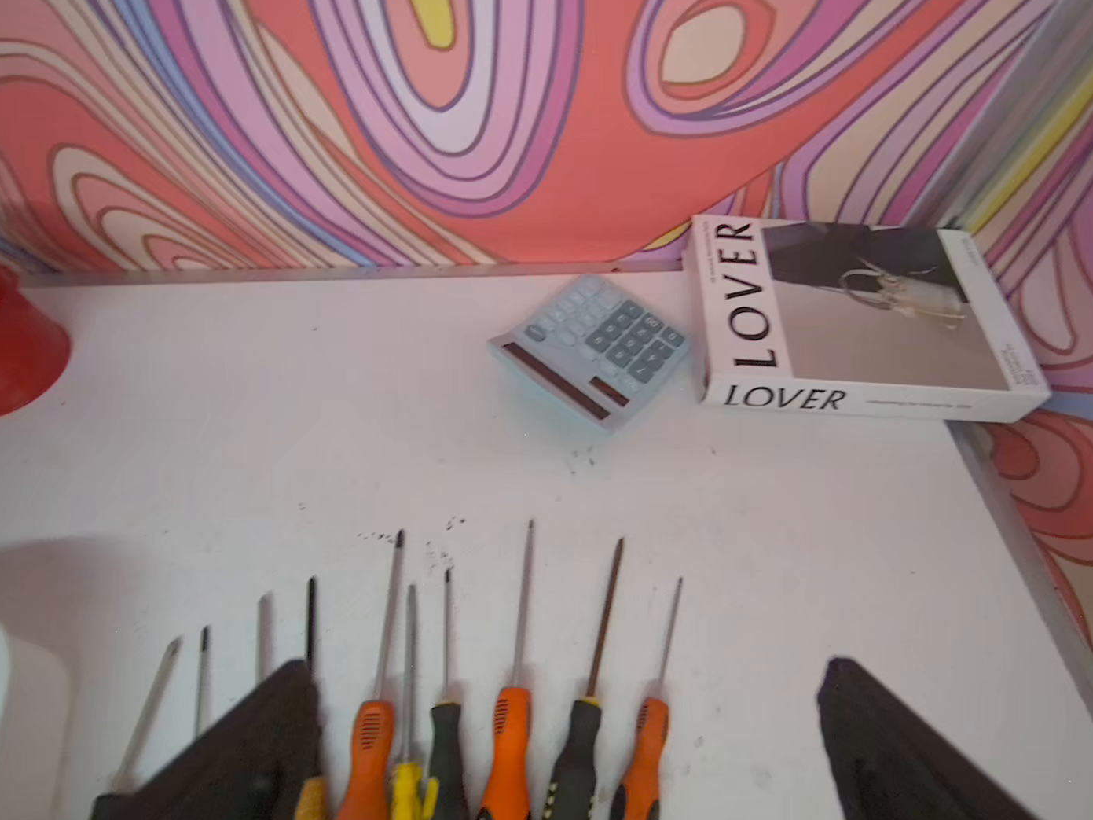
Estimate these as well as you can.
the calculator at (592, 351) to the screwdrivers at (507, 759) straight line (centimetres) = 27
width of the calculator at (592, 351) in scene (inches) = 5
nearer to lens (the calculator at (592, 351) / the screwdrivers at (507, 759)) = screwdrivers
